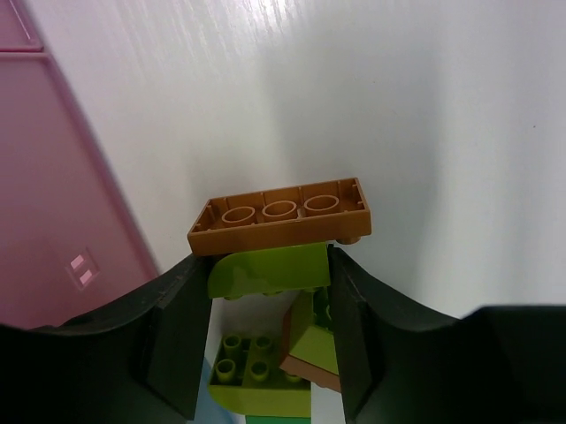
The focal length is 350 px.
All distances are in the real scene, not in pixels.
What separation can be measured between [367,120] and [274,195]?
0.047 meters

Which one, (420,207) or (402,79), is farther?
(420,207)

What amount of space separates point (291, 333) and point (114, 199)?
0.318 feet

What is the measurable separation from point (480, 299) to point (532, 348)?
5.91 inches

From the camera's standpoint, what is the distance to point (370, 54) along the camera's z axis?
0.121 metres

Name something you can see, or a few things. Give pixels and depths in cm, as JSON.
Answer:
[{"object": "orange brick", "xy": [280, 216], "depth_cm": 12.5}, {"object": "pink tray", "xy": [53, 177], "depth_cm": 11.6}, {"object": "table", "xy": [424, 106], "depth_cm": 12.7}]

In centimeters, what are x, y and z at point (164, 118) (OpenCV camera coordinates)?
(-4.8, -3.7, 13.6)

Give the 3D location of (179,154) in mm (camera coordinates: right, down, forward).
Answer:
(-44, -24, 142)

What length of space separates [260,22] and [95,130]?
0.079 m

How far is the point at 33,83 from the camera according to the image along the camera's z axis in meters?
0.116

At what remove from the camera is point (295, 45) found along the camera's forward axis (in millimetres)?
122

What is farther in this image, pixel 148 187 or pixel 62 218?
pixel 148 187

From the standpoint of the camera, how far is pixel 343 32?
0.390 feet

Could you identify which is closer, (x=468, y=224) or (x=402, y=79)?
(x=402, y=79)

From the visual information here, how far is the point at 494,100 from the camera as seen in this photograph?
125 mm

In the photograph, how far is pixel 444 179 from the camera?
13.9 cm

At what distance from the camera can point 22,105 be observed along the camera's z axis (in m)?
0.110

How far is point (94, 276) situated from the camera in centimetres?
12.5
